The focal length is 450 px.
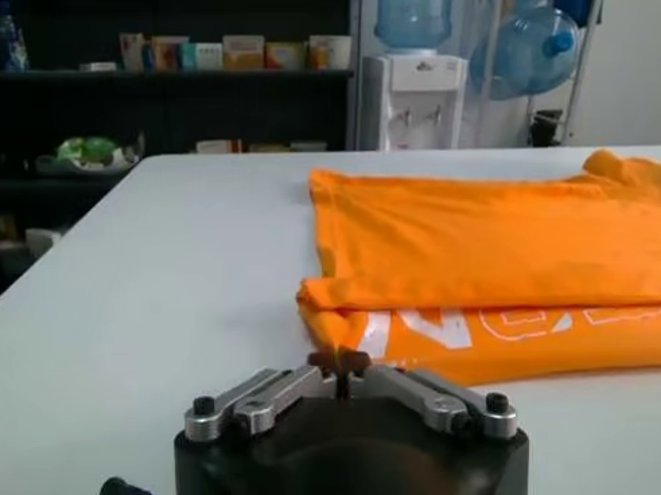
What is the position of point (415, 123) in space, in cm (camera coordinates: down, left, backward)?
(-43.2, -29.2, -156.3)

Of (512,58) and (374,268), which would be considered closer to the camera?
(374,268)

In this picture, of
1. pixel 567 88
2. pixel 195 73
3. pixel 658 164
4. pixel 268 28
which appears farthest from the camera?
pixel 567 88

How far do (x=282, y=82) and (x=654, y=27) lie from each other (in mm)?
1542

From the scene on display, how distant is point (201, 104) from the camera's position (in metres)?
1.739

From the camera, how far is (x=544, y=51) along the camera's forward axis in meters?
1.452

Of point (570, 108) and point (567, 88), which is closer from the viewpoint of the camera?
point (570, 108)

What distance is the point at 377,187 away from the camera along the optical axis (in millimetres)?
489

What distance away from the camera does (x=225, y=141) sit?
1.748m

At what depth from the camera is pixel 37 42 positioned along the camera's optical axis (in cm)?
160.5

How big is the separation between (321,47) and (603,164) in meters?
1.235

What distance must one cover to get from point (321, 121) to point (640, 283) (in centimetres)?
162.8

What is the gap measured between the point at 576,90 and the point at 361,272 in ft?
5.362

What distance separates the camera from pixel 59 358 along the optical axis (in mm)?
232

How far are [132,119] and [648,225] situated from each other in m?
1.774

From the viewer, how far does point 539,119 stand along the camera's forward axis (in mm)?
1860

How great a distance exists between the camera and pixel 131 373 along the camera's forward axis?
0.224 metres

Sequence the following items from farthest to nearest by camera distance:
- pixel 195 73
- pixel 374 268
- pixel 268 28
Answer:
pixel 268 28 > pixel 195 73 > pixel 374 268

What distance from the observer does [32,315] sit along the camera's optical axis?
0.879ft

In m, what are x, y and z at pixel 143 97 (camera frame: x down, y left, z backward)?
(-0.585, 0.733, -1.706)

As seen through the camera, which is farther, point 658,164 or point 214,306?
point 658,164

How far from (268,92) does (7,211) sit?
4.032ft

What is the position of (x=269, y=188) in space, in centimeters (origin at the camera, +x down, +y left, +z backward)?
(-6.5, 6.8, -49.5)
